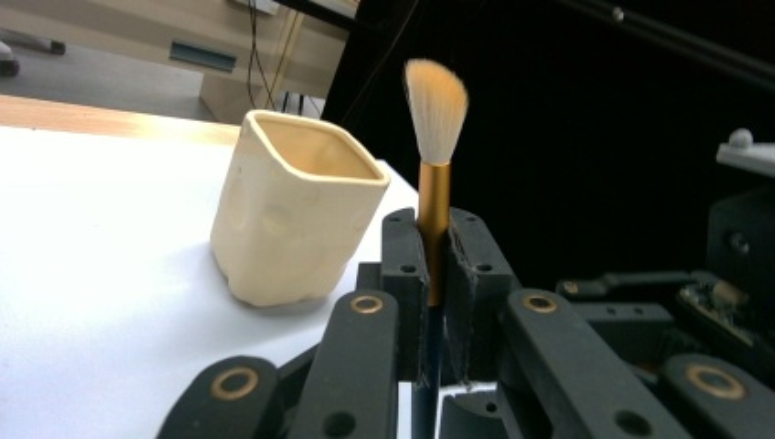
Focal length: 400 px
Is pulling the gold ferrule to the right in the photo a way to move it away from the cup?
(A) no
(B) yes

(B) yes

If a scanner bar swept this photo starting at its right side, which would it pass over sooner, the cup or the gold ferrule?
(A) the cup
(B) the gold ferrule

(B) the gold ferrule

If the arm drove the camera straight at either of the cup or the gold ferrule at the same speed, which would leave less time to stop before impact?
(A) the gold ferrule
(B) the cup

(A) the gold ferrule

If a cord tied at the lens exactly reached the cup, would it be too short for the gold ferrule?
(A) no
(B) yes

(A) no

